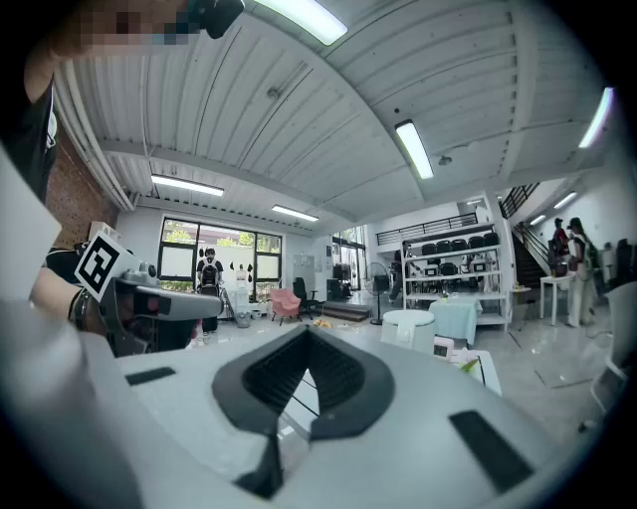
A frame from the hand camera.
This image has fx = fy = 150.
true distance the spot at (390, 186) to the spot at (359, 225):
171 cm
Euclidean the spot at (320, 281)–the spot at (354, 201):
286 cm
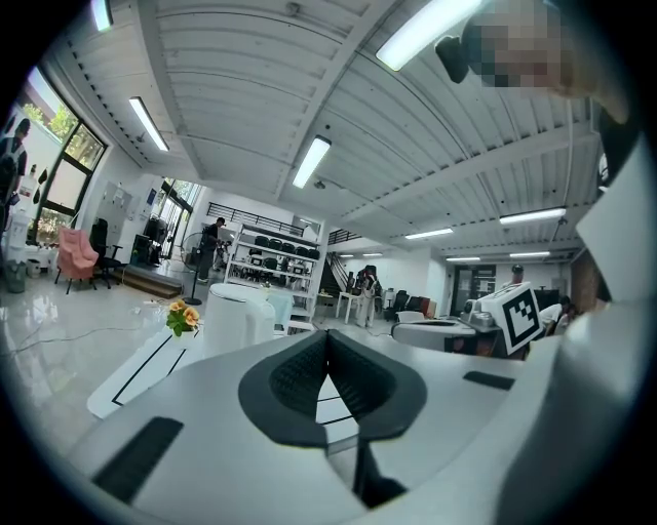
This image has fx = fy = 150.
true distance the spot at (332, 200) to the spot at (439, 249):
398 cm
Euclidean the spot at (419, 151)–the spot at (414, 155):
10 cm
